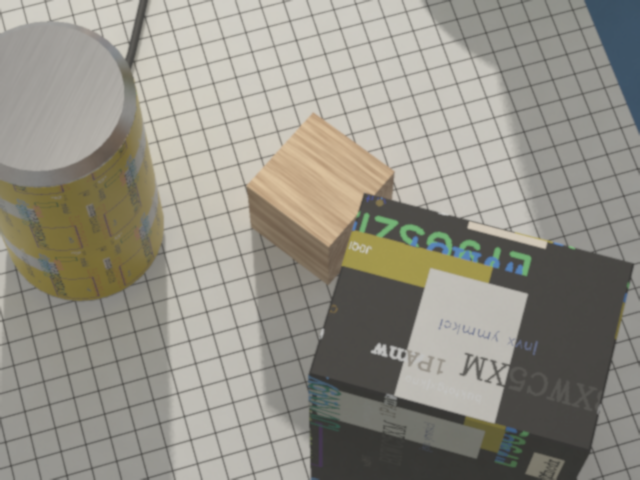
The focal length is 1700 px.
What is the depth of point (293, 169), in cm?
67.9
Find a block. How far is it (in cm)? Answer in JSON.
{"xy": [315, 195], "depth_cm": 67.4}
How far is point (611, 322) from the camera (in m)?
0.53
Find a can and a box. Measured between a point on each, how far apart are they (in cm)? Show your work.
Can: at (74, 164), depth ≈ 59.2 cm
Box: at (461, 351), depth ≈ 52.9 cm
Offset in the image plane ≈ 14.3 cm
Depth offset = 59.2 - 52.9 = 6.3 cm
Distance = √(offset in the image plane² + depth offset²) = √(14.3² + 6.3²) = 15.6 cm
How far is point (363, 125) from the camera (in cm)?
73.3
